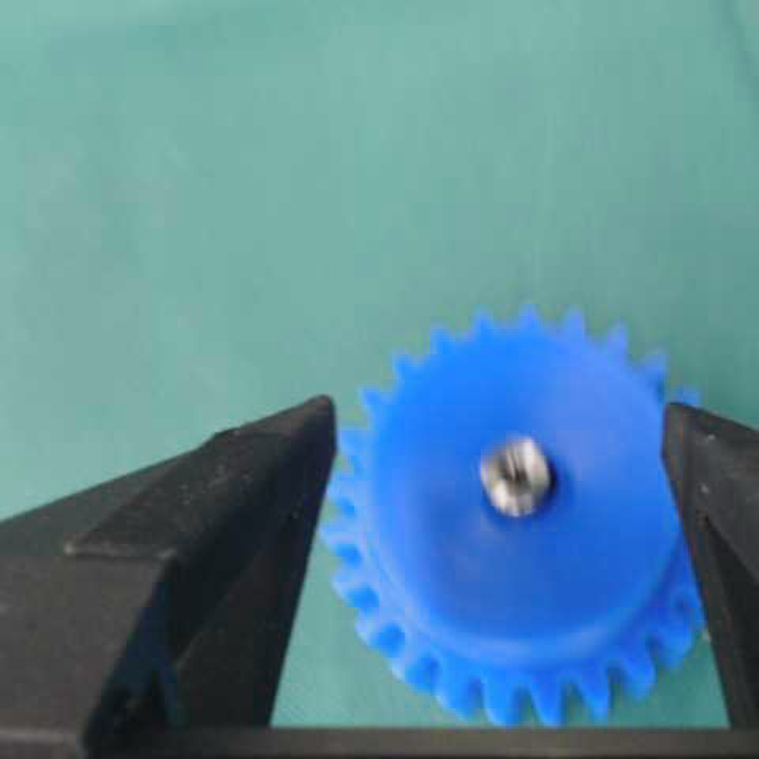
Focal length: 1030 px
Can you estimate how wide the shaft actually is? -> The real width of the shaft is roughly 1.2 centimetres.
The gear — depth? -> From the viewpoint of this photo, the gear is 17.9 centimetres away.
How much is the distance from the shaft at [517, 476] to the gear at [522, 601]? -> Measured in 3D, the distance from the shaft to the gear is 2.2 centimetres.
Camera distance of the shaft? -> By my estimate, the shaft is 18.4 centimetres from the camera.
